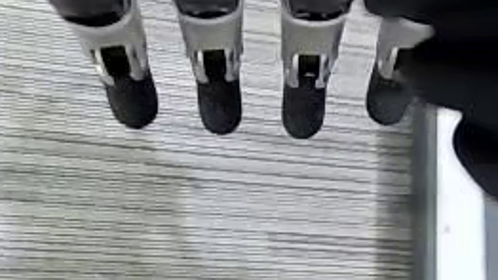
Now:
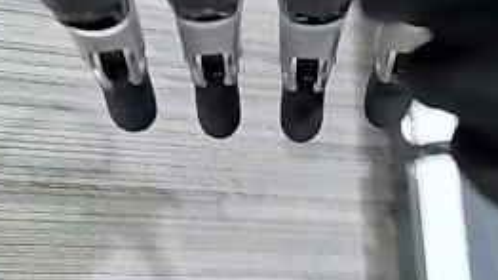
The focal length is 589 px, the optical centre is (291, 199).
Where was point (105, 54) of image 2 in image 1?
on the gripper
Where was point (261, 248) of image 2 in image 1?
[270, 63]
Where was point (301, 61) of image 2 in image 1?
on the gripper
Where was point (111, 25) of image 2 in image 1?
on the gripper
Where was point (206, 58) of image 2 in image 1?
on the gripper
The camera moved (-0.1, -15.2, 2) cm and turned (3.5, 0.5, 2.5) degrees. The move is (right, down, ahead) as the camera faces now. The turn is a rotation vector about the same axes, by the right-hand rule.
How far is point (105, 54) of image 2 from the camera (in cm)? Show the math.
Match in image 1: it moves with the camera, so can't triangulate
Estimated depth ≈ 14.5 cm
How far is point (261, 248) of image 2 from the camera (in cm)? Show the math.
Match in image 1: (270, 63)
Lens distortion: small
With the camera's turn undone = (270, 63) rotated by (-3.5, -0.5, -2.5) degrees = (260, 101)
Shift in y = 101 - 248 = -147 px
Pixels from centre = 101 - 199 = -98 px
Depth = (focal length · move down - pixels from centre · move ahead) / shift = (589 · (-15.2) - (-98) · 2) / (-147) = (-8952.8 - (-196)) / (-147) = -8756.8 / (-147) = 59.6 cm
